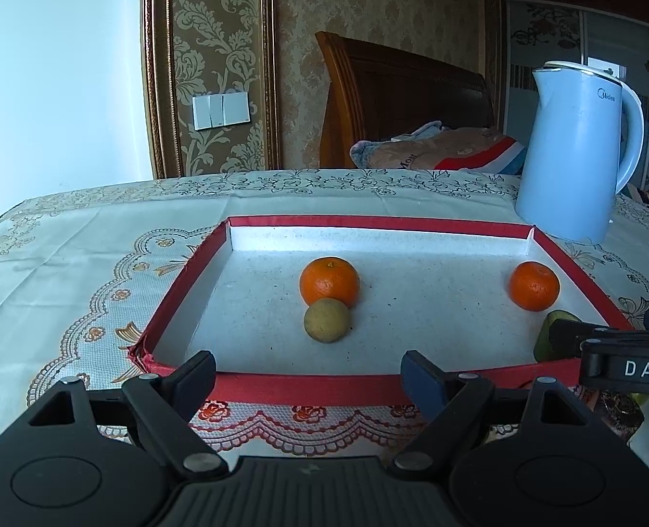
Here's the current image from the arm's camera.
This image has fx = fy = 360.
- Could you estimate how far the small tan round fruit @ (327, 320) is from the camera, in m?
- Somewhere near 0.221 m.
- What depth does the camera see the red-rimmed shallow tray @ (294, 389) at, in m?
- Roughly 0.173 m from the viewpoint.
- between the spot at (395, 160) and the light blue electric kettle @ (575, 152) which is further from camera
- The spot at (395, 160) is deeper.
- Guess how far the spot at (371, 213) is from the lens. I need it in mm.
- About 438 mm.
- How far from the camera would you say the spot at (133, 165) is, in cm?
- That's 77.8 cm.
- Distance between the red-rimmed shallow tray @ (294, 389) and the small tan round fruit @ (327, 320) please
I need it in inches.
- Close to 2.3 in.
